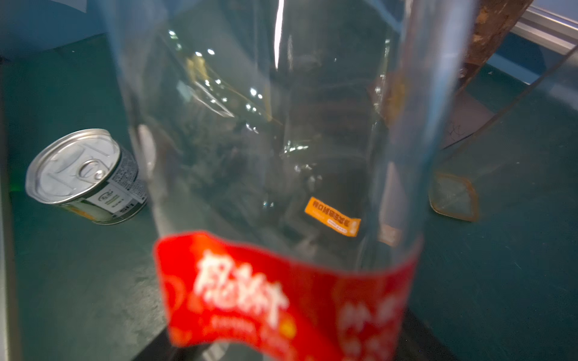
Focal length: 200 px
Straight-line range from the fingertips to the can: 23cm.
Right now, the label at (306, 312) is 2cm from the gripper tips.
